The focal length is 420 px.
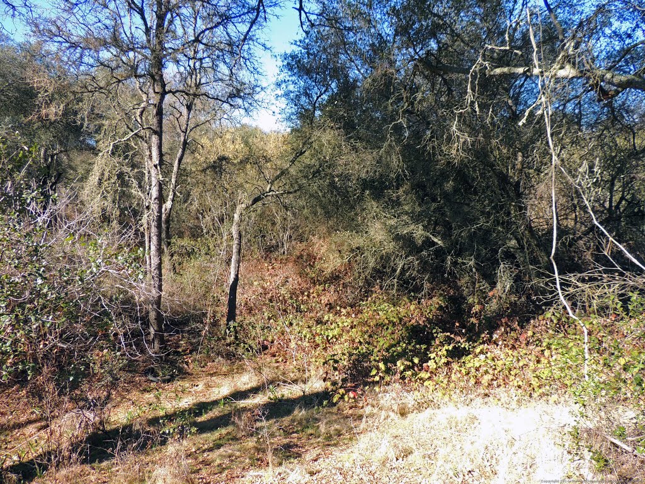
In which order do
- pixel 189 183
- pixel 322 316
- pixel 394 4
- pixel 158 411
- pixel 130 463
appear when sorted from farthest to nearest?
pixel 189 183, pixel 322 316, pixel 394 4, pixel 158 411, pixel 130 463

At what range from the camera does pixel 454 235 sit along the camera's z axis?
945 centimetres

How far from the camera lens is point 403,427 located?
6.13 m

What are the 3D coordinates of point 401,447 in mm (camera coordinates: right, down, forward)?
(997, 2586, 5305)

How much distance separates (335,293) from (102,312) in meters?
5.89

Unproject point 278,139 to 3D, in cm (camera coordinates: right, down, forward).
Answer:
(-144, -331, 1361)

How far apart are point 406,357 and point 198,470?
14.8 feet

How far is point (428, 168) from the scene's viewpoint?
938 centimetres

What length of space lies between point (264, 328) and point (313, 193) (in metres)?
3.61

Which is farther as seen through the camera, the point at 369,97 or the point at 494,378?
the point at 369,97

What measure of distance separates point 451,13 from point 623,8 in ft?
11.8

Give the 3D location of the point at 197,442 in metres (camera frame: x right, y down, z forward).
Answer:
(-1.77, 2.83, 5.96)

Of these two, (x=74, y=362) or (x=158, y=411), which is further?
(x=158, y=411)

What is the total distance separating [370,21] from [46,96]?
266 inches

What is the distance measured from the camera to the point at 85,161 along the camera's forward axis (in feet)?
45.9

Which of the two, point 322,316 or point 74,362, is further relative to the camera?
point 322,316

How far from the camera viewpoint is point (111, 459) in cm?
534

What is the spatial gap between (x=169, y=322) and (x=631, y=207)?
416 inches

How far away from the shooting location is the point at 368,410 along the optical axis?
6996 mm

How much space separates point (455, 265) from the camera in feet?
32.3

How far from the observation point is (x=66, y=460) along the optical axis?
4980mm

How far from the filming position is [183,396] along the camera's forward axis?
7719mm

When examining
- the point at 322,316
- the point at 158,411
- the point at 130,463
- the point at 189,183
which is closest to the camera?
the point at 130,463
